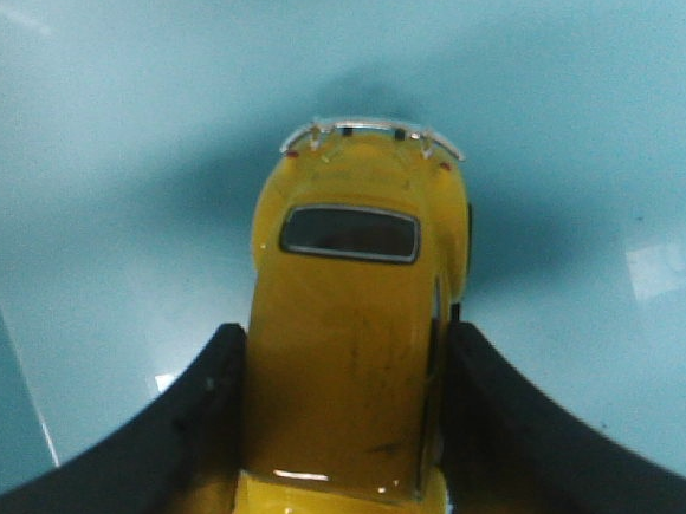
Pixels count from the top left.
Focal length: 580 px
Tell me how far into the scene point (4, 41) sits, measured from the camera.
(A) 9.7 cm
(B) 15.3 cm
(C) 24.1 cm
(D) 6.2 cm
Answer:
(B) 15.3 cm
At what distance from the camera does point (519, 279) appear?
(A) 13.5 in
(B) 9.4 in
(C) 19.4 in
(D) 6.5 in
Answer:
(D) 6.5 in
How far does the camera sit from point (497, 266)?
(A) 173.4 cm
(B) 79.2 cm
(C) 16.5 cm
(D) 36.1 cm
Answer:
(C) 16.5 cm
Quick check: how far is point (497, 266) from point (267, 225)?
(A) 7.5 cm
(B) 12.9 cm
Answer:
(A) 7.5 cm
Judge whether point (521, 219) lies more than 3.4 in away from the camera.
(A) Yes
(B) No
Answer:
(A) Yes
